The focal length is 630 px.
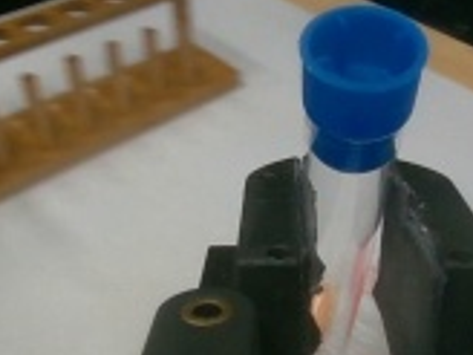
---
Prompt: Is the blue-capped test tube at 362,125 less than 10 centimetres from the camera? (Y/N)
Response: Y

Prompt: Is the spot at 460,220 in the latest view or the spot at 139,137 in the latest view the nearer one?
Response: the spot at 460,220 in the latest view

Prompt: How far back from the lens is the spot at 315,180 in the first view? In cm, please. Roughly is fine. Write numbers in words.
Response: eight centimetres

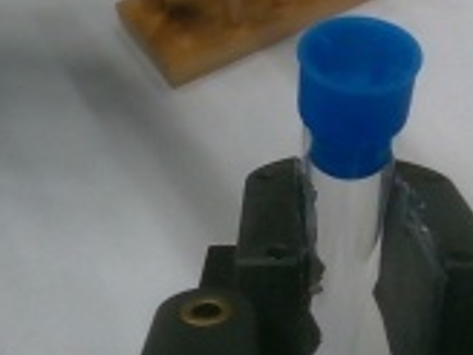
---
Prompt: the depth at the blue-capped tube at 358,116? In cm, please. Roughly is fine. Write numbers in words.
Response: seven centimetres

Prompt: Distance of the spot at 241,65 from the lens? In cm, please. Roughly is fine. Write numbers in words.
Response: thirty-four centimetres

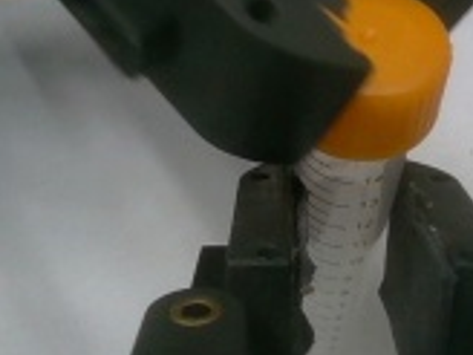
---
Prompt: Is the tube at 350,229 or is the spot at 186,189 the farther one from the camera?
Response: the spot at 186,189

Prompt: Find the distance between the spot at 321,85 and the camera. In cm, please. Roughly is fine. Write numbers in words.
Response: seven centimetres

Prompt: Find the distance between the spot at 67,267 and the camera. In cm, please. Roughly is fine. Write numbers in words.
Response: twenty-four centimetres

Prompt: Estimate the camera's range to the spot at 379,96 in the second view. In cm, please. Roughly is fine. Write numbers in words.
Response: seven centimetres

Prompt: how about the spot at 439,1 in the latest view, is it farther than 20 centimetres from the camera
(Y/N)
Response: N

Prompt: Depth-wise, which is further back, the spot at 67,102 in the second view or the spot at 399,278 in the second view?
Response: the spot at 67,102 in the second view

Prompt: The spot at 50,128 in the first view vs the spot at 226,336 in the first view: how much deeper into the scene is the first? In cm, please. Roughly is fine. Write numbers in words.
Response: thirty-nine centimetres

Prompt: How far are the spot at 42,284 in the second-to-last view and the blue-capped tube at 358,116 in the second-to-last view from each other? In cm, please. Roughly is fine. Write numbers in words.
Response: twenty-two centimetres

